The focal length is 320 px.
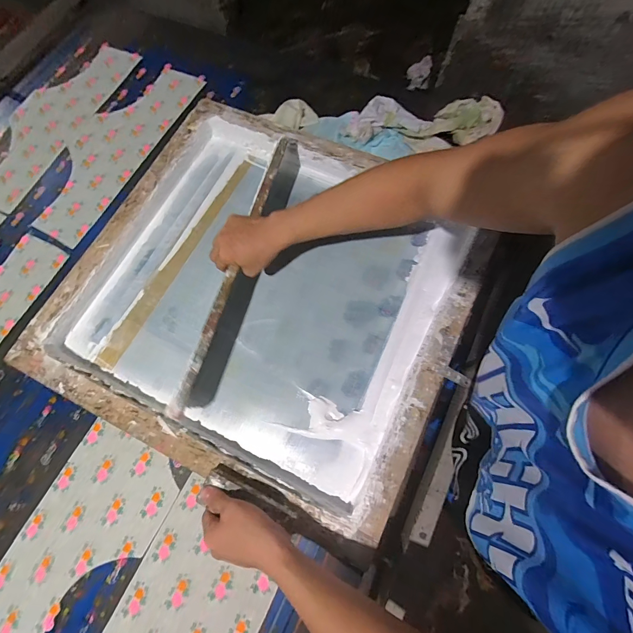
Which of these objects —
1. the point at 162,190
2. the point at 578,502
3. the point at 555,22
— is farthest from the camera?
the point at 555,22

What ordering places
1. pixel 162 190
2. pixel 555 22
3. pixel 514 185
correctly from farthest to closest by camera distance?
pixel 555 22
pixel 162 190
pixel 514 185

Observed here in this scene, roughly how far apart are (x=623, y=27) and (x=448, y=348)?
1010mm

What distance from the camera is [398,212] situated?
399 millimetres

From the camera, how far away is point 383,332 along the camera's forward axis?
558 mm

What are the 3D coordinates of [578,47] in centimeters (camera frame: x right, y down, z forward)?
(72.0, -73.9, 88.4)

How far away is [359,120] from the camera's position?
621 millimetres

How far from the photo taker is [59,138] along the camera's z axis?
2.330ft

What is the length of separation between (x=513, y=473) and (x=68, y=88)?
3.716ft

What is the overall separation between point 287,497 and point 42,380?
1.434 ft

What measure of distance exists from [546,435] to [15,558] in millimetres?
737

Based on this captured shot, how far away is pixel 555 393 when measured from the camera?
258 mm

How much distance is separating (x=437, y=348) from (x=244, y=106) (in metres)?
0.671

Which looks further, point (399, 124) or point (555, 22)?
point (555, 22)

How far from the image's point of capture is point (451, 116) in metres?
0.637

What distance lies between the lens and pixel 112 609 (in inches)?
18.13

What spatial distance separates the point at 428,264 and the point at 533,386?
345 millimetres

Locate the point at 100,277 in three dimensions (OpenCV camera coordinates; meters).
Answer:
(-0.393, -0.071, 0.575)

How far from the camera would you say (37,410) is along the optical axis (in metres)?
0.546

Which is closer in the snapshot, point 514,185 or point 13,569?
point 514,185

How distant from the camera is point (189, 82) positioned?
29.06 inches

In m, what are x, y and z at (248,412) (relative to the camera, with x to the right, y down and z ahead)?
(-0.113, 0.158, 0.533)

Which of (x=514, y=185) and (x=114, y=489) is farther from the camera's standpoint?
(x=114, y=489)
